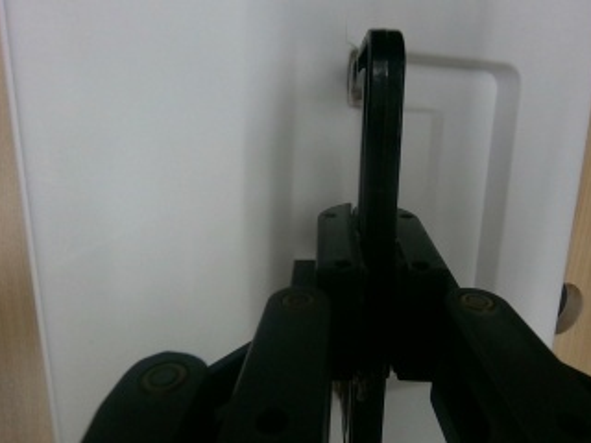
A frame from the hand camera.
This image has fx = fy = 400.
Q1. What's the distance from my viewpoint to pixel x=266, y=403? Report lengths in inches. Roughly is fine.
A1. 2

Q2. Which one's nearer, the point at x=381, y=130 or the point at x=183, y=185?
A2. point at x=381, y=130

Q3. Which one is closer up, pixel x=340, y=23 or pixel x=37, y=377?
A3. pixel x=340, y=23

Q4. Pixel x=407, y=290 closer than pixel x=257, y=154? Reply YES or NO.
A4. YES

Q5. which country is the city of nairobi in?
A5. kenya

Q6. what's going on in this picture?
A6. a black robot gripper is holding a long black object with a looped end over a smooth white surface, with light wood showing at the sides.

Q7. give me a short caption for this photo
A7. black gripper holding a black looped object

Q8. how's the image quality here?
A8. it's a bit dim and soft, and the black parts are so dark that they lose detail.

